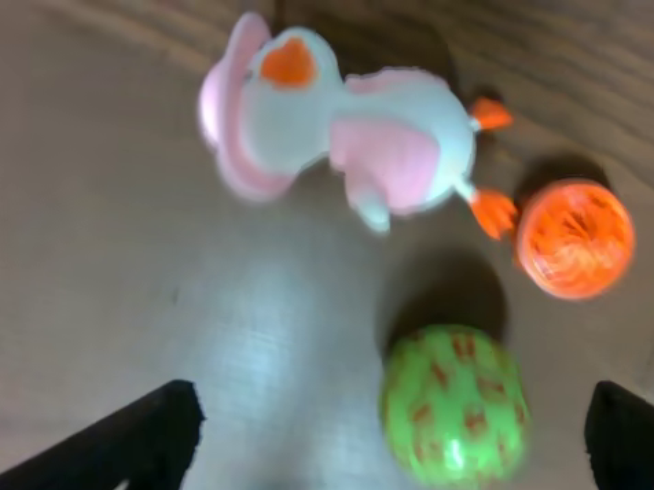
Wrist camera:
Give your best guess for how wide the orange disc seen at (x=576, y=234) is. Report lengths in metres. 0.053 metres
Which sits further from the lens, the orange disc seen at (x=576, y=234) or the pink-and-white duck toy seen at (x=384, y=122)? the orange disc
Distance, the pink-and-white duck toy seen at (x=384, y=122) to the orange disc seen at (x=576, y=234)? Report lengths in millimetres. 100 millimetres
